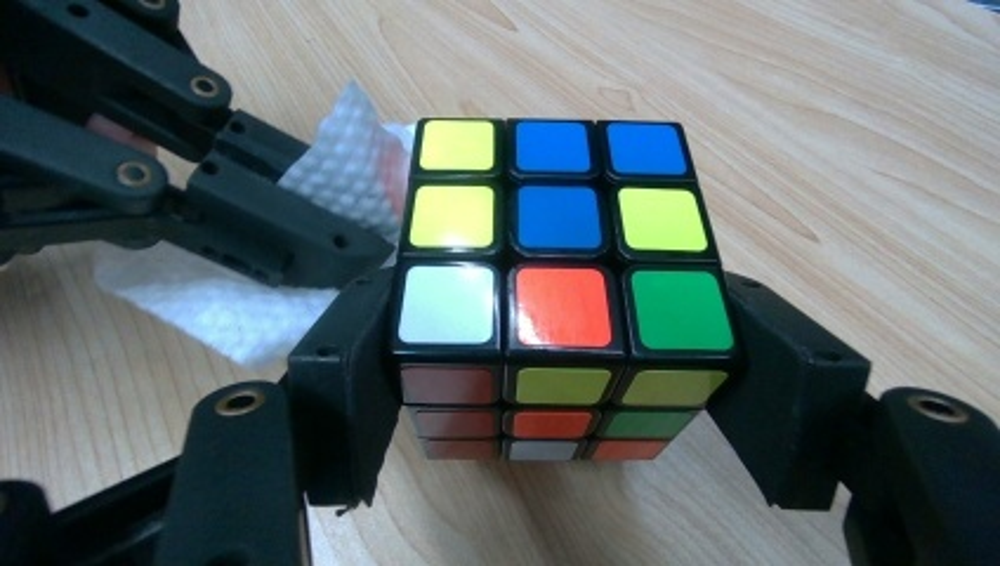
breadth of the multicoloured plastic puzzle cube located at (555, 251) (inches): 1.9
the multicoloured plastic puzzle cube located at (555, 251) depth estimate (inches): 3.1
